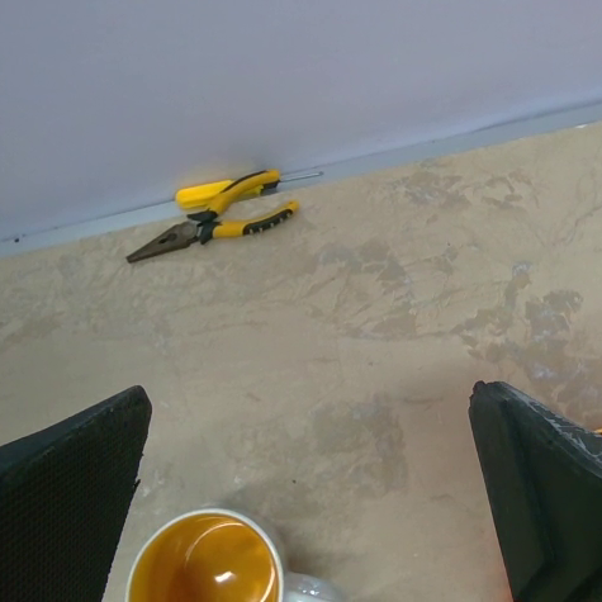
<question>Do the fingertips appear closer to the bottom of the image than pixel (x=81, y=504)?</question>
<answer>No.</answer>
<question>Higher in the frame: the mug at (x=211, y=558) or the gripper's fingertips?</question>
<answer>The gripper's fingertips.</answer>
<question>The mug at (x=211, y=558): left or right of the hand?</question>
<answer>Left.</answer>
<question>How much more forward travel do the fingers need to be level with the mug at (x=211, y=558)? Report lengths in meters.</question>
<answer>About 0.049 m.</answer>
